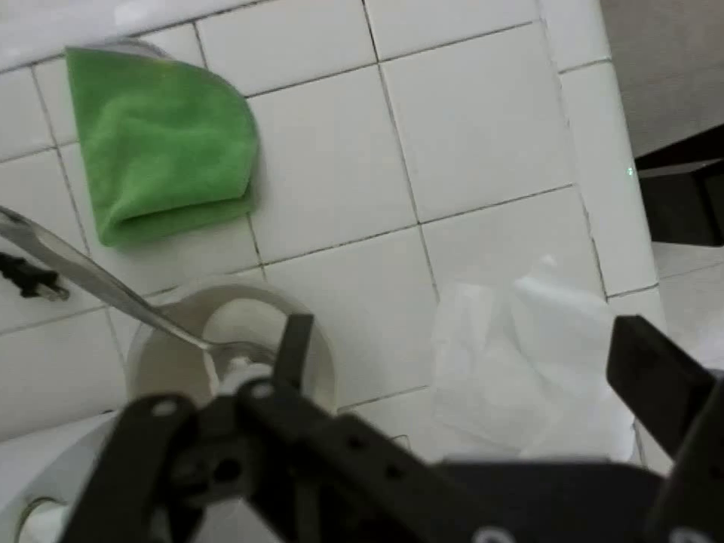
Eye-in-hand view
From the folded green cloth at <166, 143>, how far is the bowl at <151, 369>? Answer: It comes to 14.2 centimetres.
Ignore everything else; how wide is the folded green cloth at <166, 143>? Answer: 11.2 centimetres or so.
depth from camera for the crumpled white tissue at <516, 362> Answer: Somewhere near 34.3 centimetres.
